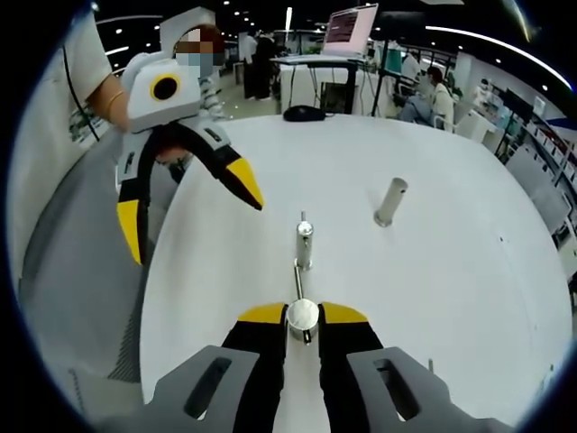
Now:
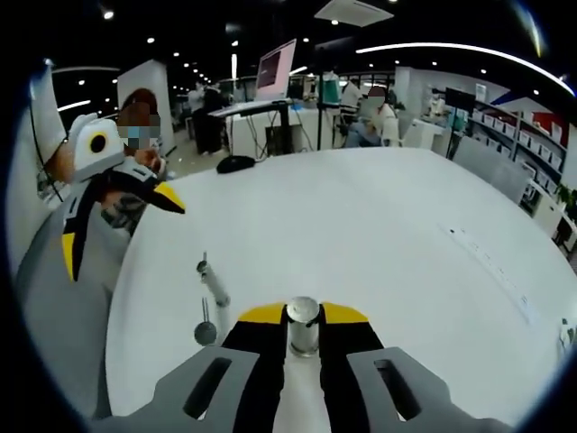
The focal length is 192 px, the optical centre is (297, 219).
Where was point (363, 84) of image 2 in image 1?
[423, 59]
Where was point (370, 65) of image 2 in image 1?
[433, 43]
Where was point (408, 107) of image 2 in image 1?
[466, 95]
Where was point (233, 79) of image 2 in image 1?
[286, 31]
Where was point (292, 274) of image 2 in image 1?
[371, 244]
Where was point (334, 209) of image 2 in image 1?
[408, 185]
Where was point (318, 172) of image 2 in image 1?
[389, 141]
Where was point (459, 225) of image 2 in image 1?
[504, 234]
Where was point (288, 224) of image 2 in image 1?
[365, 189]
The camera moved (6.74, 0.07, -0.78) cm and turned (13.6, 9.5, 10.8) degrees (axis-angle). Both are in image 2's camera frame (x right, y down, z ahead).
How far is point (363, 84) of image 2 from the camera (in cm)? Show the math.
In image 1: (423, 59)
Lens distortion: too large to triangulate
Depth ≈ 442.6 cm
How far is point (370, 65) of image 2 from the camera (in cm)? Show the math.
In image 1: (433, 43)
Lens distortion: too large to triangulate
Depth ≈ 404.6 cm
